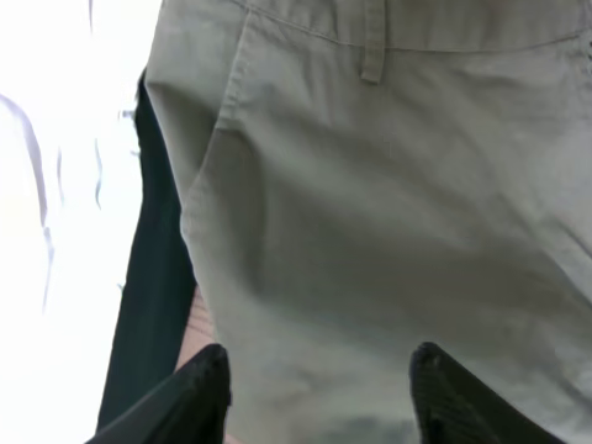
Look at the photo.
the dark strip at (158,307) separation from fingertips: 0.182 m
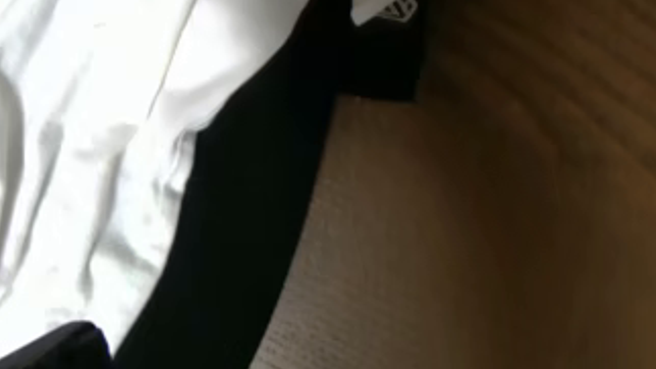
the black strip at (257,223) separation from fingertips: 0.151 m
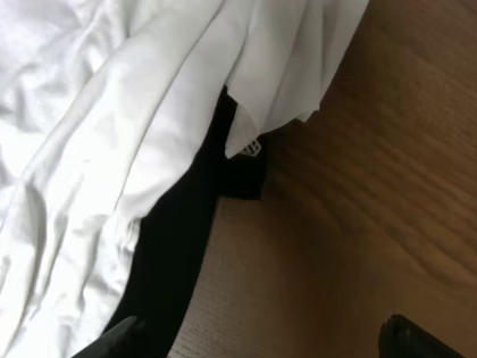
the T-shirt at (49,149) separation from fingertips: 0.171 m
